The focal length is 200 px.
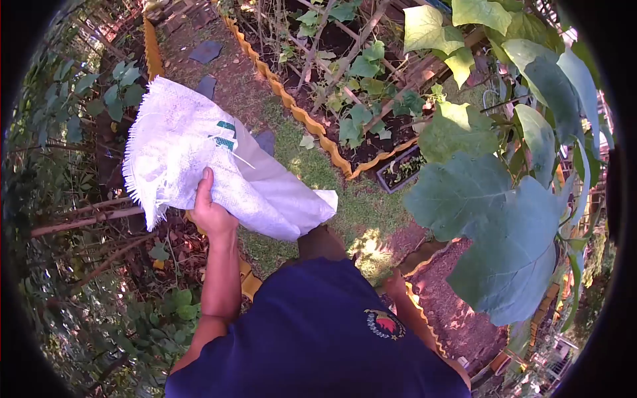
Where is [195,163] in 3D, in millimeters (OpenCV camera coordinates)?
(-157, -44, 243)

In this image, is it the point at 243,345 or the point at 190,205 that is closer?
the point at 243,345

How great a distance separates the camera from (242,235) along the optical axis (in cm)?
145.3

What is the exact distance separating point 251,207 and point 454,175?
34.2cm

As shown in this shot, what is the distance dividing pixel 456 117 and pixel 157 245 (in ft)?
5.54

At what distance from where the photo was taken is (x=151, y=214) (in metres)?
0.21

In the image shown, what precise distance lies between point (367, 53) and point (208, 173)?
620mm

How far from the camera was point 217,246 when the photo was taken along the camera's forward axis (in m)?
0.30

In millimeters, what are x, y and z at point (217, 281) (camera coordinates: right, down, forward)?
(-168, 155, 315)

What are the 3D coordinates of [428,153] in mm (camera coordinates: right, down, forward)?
(301, -107, 451)

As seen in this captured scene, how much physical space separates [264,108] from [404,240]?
1.53m

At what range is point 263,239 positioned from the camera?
1.45 m

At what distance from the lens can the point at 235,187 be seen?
0.32 meters

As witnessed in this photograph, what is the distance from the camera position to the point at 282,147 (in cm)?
147.7

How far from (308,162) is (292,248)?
63.6 cm

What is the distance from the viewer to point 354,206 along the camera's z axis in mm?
1479

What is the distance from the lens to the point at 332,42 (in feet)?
4.64

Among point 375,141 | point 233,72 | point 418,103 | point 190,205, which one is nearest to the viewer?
point 190,205

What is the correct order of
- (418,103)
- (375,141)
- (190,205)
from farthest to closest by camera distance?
(375,141), (418,103), (190,205)

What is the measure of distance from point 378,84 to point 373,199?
0.93 m

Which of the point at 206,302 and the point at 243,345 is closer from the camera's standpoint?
the point at 243,345

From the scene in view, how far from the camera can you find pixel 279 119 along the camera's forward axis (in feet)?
4.83

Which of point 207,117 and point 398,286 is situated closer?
point 207,117
